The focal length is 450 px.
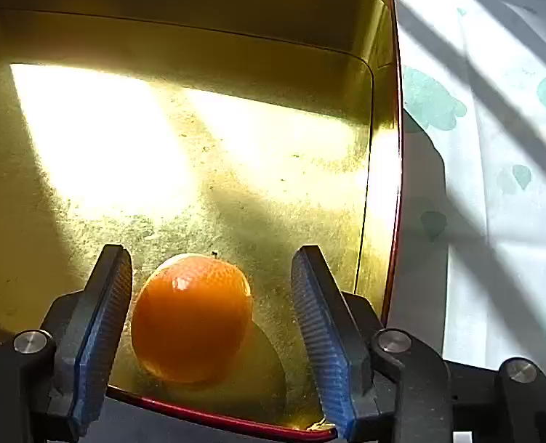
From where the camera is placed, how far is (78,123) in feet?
0.603

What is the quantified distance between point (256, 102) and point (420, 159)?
0.257 feet

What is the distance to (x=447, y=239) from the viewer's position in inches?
6.88

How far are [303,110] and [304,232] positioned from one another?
0.060m

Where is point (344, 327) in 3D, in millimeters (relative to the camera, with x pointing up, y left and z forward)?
(-21, -15, 87)

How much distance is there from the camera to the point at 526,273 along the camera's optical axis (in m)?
0.170

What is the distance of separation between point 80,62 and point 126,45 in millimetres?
25

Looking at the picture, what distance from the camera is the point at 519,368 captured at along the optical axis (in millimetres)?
74

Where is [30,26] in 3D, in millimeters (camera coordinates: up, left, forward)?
(107, 136, 208)

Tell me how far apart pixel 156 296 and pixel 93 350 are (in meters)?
0.046

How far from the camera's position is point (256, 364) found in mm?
148

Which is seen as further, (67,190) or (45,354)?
(67,190)

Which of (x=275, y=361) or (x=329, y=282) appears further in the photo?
(x=275, y=361)

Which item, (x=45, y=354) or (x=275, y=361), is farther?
(x=275, y=361)

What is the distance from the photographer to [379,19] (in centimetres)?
17.8

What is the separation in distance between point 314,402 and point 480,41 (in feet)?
0.709

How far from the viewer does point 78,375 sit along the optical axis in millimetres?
71

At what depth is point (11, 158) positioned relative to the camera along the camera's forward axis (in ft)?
0.566

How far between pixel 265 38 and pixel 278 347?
0.149 metres

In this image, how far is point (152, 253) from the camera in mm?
162

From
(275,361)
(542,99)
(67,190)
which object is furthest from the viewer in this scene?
(542,99)

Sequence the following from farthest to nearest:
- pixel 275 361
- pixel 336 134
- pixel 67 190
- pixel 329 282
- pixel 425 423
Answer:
1. pixel 336 134
2. pixel 67 190
3. pixel 275 361
4. pixel 329 282
5. pixel 425 423

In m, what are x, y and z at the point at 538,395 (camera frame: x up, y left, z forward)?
(-0.034, -0.049, 0.067)
